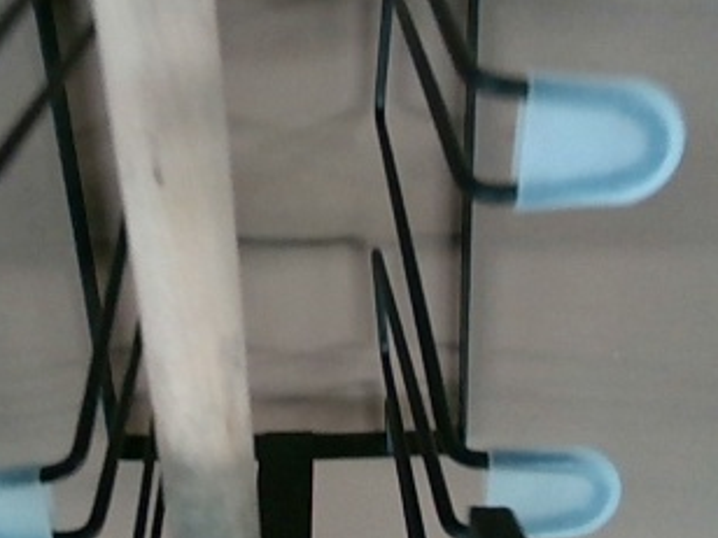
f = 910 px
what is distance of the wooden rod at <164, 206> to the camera ~10.9 cm
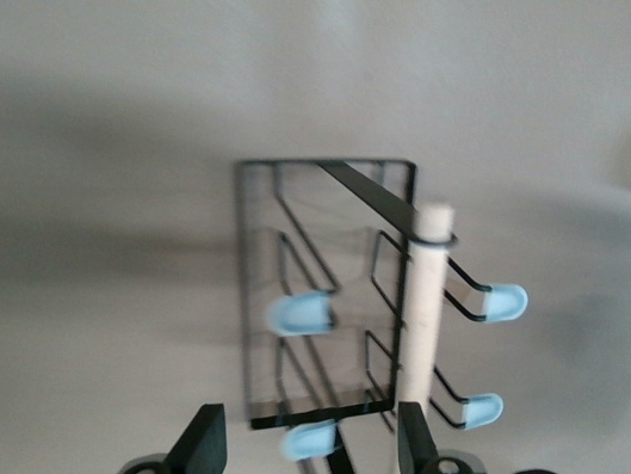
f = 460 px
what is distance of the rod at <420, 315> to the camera ~16.9 cm
